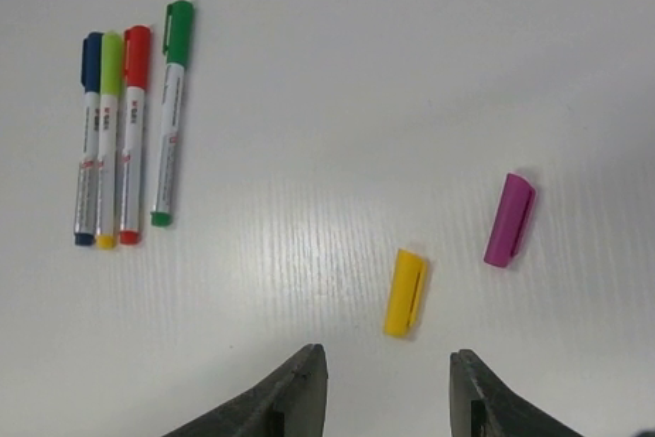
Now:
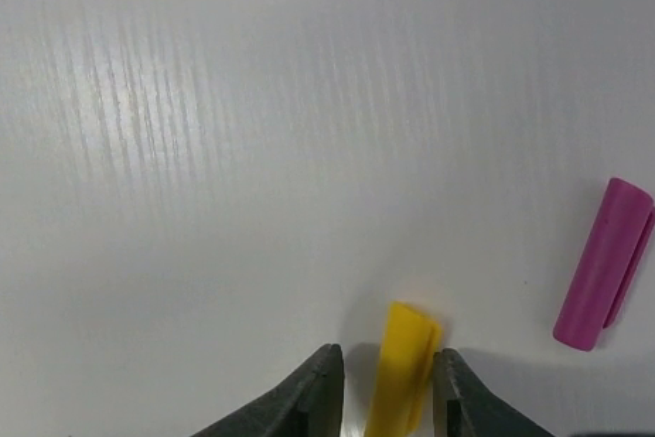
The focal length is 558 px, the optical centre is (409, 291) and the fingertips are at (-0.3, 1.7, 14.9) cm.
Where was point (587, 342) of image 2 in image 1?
[503, 262]
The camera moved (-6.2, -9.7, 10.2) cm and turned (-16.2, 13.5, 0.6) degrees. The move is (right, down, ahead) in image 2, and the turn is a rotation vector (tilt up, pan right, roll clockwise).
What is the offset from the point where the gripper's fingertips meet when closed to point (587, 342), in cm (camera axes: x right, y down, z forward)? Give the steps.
Same point in image 1: (503, 262)
Lens distortion: small
Without the rotation = (503, 262) rotated by (16.2, -13.5, -0.6) degrees = (370, 97)
Parallax in y = 97 - 342 = -245 px
Pixels from centre = 97 - 291 = -194 px
Depth = (focal length * move down - pixels from centre * move ahead) / parallax = (558 * (-9.7) - (-194) * 10.2) / (-245) = (-5412.6 - (-1978.8)) / (-245) = -3433.8 / (-245) = 14.0 cm
Right of the camera = (x - centre x) * depth / focal length = (587 - 409) * 14.0 / 558 = 4.5 cm
Down from the camera = (y - centre y) * depth / focal length = (342 - 291) * 14.0 / 558 = 1.3 cm
Offset = (right, down, depth) - fingertips = (4.5, 1.3, 14.0) - (-0.3, 1.7, 14.9) = (4.8, -0.4, -0.9) cm
Would the fingertips close on that exact spot? maybe
